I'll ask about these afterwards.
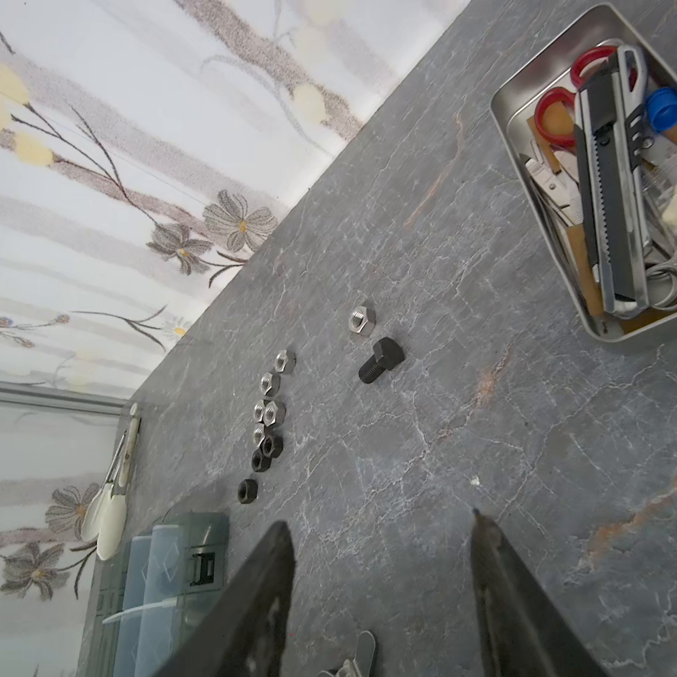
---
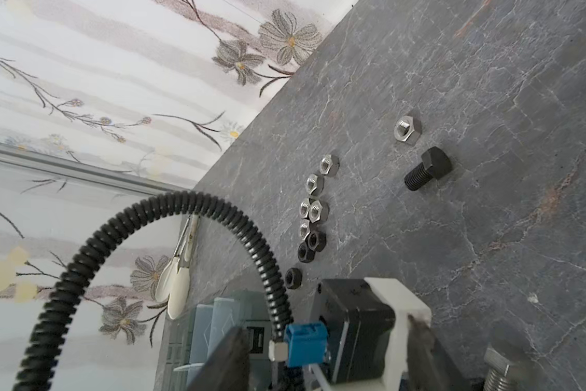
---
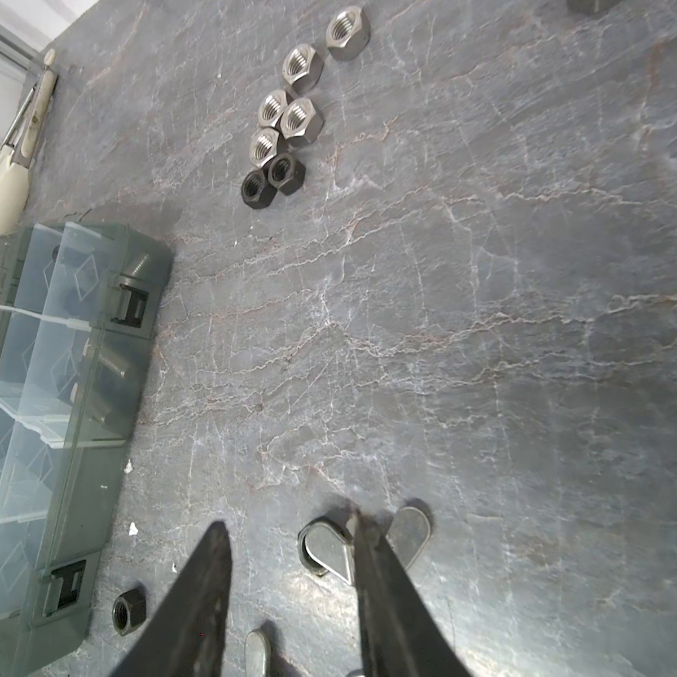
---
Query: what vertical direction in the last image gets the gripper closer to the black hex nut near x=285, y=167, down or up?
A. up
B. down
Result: A
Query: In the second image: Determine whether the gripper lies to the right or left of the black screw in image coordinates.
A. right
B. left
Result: B
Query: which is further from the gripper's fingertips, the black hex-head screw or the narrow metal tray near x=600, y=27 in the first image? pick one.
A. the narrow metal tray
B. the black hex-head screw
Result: A
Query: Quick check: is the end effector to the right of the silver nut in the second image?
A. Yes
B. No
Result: B
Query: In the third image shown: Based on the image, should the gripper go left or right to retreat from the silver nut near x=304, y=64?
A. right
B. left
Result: B
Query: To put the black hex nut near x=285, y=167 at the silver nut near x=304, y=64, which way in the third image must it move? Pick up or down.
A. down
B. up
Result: B
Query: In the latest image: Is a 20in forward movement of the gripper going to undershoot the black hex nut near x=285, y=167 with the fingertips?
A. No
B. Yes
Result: A
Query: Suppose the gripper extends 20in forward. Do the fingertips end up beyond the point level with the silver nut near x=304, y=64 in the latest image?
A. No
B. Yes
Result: B
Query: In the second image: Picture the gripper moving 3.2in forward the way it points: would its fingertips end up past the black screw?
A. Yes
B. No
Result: B
